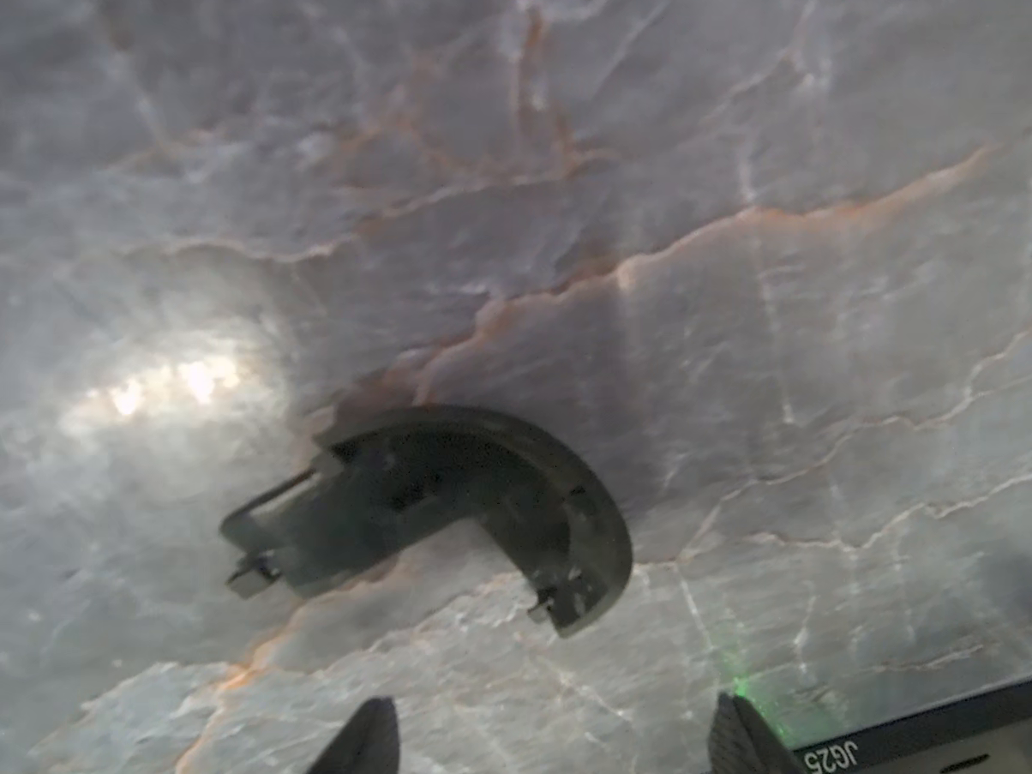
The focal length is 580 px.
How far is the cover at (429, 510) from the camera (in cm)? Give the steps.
True span ≈ 5.8 cm
Edge pixels: (268, 490), (630, 535)
Span in pixels = √((630 - 268)² + (535 - 490)²) = 365 px
Distance = focal length · true span / span in pixels = 580 · 5.8 / 365 = 9.2 cm
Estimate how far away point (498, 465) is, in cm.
8.7
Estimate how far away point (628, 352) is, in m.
0.082
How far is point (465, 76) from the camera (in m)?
0.060
